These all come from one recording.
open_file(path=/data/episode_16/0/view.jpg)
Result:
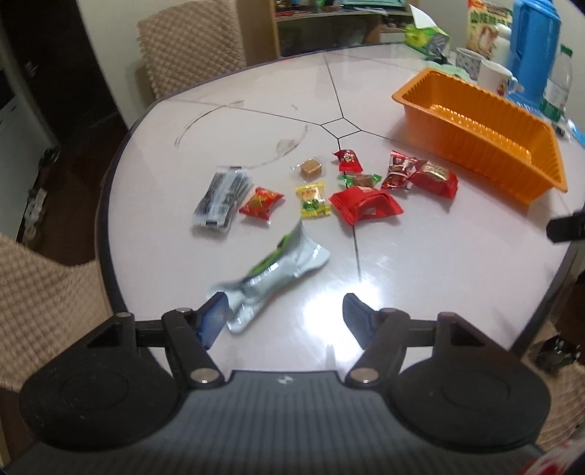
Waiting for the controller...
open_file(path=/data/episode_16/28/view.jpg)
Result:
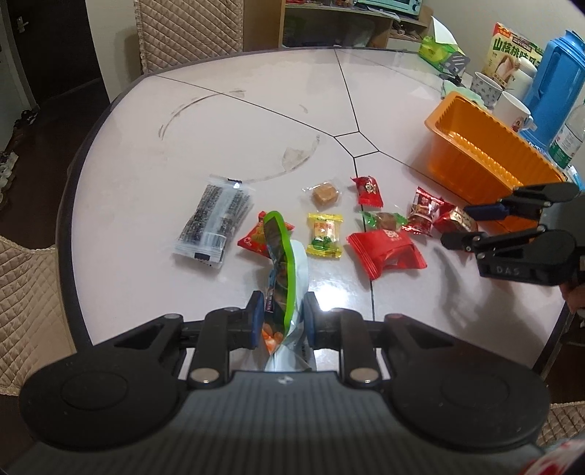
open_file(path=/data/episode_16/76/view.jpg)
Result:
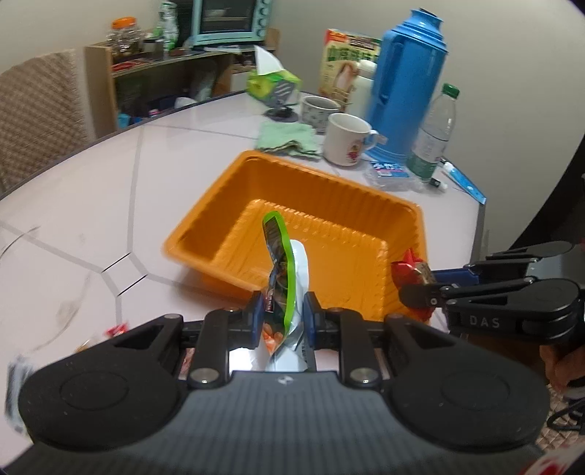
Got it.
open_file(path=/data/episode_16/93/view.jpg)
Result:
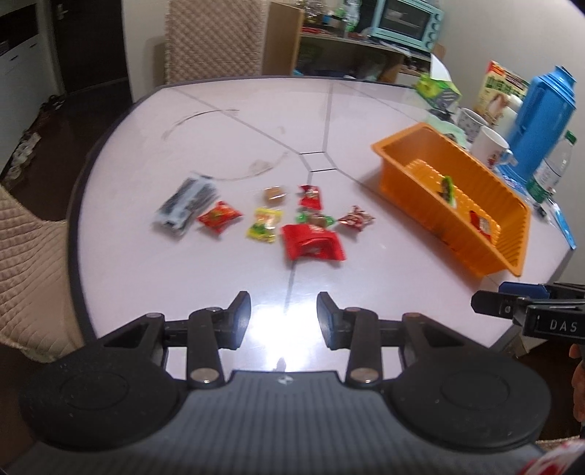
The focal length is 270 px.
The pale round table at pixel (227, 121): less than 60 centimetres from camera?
yes
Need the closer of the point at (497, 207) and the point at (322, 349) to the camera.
the point at (322, 349)
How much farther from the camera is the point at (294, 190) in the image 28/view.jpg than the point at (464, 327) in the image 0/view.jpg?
20.9 centimetres
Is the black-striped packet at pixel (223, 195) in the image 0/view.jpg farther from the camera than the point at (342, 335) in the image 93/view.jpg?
yes
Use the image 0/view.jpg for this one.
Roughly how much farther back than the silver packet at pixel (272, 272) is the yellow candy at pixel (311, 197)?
~6.1 centimetres
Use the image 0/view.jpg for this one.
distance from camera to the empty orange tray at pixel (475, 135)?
~25.7 centimetres
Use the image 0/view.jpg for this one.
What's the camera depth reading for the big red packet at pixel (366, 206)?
~26.4 centimetres
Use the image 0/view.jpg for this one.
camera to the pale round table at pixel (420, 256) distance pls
~25.0 centimetres
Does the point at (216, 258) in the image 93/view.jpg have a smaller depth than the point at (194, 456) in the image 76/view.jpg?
no
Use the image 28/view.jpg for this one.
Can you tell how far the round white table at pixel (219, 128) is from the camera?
~33.9 centimetres
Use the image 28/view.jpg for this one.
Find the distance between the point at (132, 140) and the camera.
~31.9 centimetres
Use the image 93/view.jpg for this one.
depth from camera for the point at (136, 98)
~121.4 centimetres
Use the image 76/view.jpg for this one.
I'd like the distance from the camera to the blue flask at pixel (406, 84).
~44.4 centimetres
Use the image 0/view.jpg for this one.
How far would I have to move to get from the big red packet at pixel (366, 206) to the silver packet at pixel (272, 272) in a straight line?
~11.5 centimetres
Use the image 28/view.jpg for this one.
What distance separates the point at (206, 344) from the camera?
~7.5 centimetres
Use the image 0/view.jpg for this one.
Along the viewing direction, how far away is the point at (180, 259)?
~27.5 centimetres
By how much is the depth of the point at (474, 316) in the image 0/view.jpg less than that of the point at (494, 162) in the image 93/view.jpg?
27.8 centimetres
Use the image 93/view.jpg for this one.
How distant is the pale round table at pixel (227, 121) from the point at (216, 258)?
~29.1 centimetres
